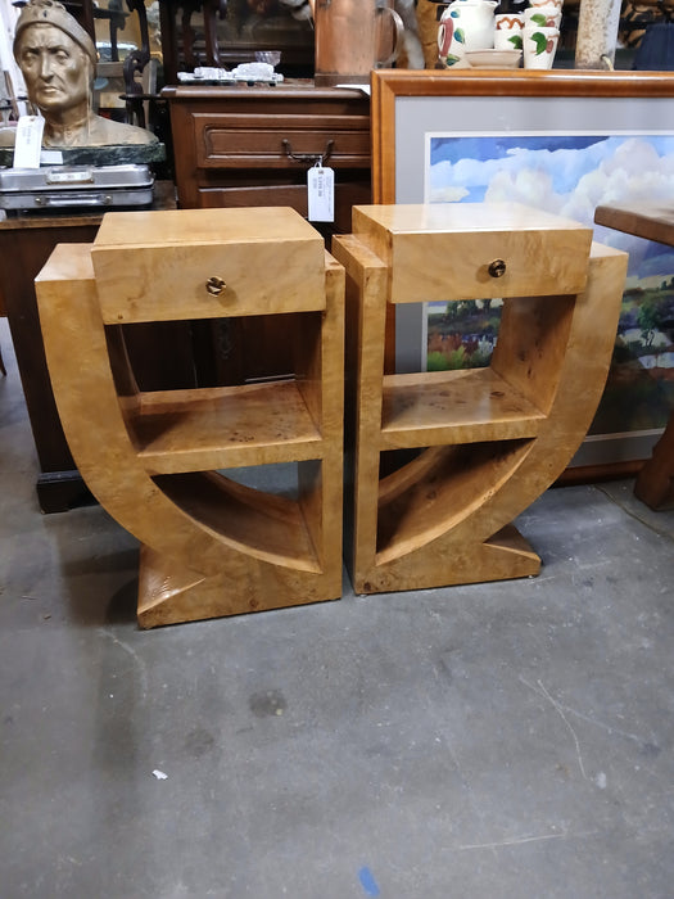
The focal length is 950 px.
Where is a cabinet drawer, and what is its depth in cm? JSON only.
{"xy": [474, 249], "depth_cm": 144.9}
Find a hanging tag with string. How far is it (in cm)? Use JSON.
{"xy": [321, 193], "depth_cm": 190.1}
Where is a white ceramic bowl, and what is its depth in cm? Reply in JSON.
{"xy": [493, 58], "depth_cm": 188.5}
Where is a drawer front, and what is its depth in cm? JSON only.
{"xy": [207, 265], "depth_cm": 136.6}
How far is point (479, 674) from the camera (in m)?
1.55
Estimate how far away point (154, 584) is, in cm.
166.9
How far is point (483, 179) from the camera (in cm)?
189.0
